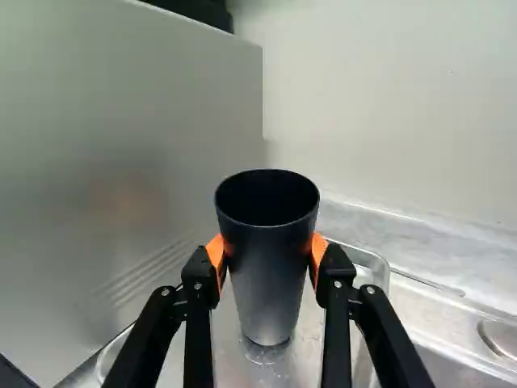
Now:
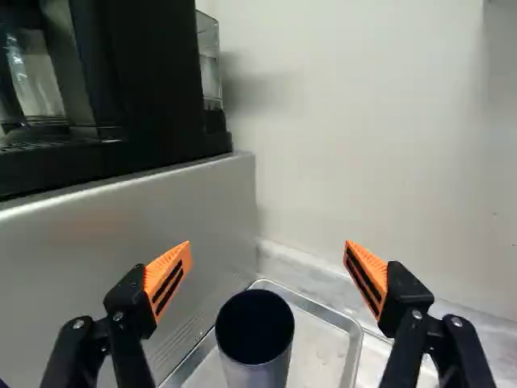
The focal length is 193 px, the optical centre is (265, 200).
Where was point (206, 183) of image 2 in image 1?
[200, 51]
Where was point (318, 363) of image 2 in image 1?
hidden
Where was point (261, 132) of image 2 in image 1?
[269, 35]
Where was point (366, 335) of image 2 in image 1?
[391, 272]
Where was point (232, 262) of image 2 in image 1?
hidden
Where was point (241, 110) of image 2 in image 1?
[245, 9]
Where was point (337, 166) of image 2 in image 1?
[366, 63]
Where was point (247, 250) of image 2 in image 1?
hidden
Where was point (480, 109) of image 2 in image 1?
out of view
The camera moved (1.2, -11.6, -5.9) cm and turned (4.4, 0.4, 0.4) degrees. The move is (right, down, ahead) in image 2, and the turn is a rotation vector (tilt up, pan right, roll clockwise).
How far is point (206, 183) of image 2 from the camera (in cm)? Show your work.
In image 1: (200, 51)
Lens distortion: small
Without the rotation = (200, 51) rotated by (-4.4, -0.4, -0.4) degrees = (201, 73)
Disparity in y = 73 − 183 = -110 px
Pixels from centre = 73 − 200 = -127 px
Depth = (focal length × move down − pixels from centre × move ahead) / disparity = (193 × (-11.6) − (-127) × (-5.9)) / (-110) = (-2238.8 − 749.3) / (-110) = -2988.1 / (-110) = 27.2 cm
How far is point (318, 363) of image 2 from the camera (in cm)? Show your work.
In image 1: hidden, so can't triangulate
Depth ≈ 31.9 cm
